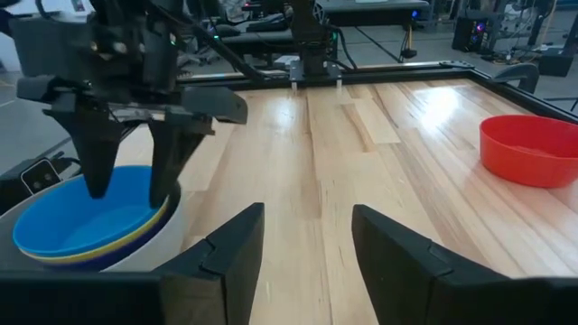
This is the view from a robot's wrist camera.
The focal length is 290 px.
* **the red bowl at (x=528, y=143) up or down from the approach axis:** down
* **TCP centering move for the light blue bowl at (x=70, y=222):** left by 213 mm; down by 91 mm
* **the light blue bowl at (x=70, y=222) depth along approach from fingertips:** 139 mm
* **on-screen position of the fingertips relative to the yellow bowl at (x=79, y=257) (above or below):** above
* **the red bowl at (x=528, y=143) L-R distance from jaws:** right by 315 mm
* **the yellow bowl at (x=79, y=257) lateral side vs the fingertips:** left
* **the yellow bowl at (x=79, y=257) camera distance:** 203 mm
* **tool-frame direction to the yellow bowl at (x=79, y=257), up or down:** down
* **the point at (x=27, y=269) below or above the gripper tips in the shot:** below
